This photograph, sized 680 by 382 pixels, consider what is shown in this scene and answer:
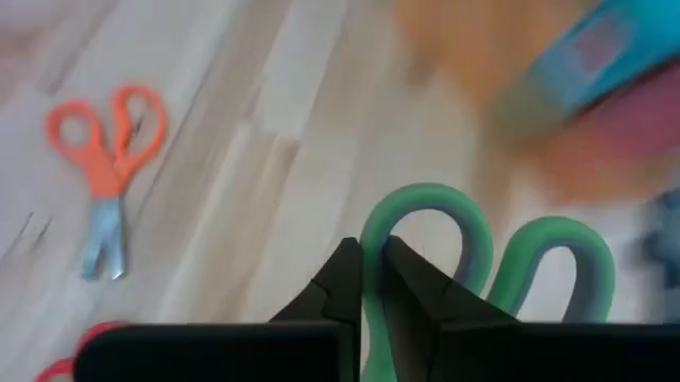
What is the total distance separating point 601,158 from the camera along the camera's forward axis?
0.249 meters

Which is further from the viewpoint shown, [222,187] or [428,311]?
[222,187]

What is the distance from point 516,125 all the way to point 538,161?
3.6 centimetres

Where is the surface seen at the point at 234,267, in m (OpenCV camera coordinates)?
(-0.067, 0.046, 0.212)

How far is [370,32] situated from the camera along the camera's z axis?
0.949ft

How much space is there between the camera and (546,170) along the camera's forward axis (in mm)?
287

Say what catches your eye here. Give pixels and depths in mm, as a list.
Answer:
- green-handled scissors [483,260]: 108 mm

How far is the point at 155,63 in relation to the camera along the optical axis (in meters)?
0.239

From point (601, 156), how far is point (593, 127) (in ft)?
0.077

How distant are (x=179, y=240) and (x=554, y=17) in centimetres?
40.2

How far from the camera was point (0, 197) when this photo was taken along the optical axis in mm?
194

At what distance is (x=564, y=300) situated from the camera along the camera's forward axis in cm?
25.7

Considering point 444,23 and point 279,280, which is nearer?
point 279,280

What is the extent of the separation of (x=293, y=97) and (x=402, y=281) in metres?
0.208

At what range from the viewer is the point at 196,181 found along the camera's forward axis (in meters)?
0.222

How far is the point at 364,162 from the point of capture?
0.254 meters

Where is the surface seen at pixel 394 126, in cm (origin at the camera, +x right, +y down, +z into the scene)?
(4.1, -5.3, 26.8)

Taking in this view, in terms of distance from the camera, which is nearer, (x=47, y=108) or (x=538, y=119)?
(x=47, y=108)
